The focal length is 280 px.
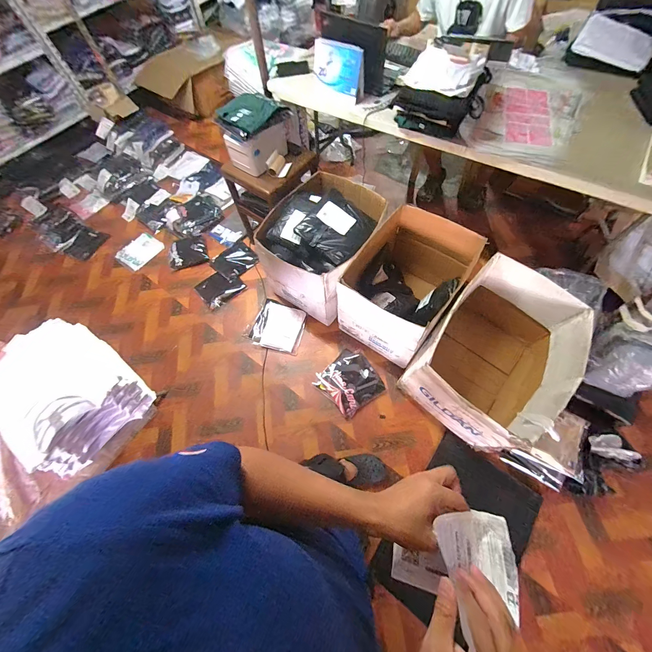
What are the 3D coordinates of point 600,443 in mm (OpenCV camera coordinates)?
(1116, 479, 1141)

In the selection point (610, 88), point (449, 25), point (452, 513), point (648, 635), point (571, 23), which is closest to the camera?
point (452, 513)

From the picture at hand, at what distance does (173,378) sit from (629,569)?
208.8 cm

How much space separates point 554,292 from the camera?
1120 mm

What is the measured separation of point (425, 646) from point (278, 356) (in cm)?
127.1

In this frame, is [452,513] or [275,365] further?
[275,365]

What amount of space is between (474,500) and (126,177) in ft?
9.779

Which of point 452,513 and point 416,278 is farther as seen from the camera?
point 416,278

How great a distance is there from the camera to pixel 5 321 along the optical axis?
1.706m

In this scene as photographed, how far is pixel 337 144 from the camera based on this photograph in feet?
6.675

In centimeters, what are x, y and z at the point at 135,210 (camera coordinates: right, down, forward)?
(-138.3, -83.9, 203.7)

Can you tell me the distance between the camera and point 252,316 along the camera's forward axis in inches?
63.55

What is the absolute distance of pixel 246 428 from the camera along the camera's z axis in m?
1.340

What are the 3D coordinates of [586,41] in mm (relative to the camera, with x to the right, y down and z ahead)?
(1075, -1176, 1160)

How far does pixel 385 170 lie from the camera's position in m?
2.066

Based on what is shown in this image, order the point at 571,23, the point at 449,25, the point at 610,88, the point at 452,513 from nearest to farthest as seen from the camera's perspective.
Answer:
the point at 452,513 < the point at 610,88 < the point at 449,25 < the point at 571,23

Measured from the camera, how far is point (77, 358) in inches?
30.78

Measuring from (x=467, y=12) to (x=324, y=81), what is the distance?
2.662 feet

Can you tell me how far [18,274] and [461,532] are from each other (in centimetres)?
286.5

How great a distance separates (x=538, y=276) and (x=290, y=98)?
4.587ft

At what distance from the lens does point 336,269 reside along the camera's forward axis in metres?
1.170

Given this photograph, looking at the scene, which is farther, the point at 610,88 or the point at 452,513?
the point at 610,88

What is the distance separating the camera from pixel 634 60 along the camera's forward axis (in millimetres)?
1101
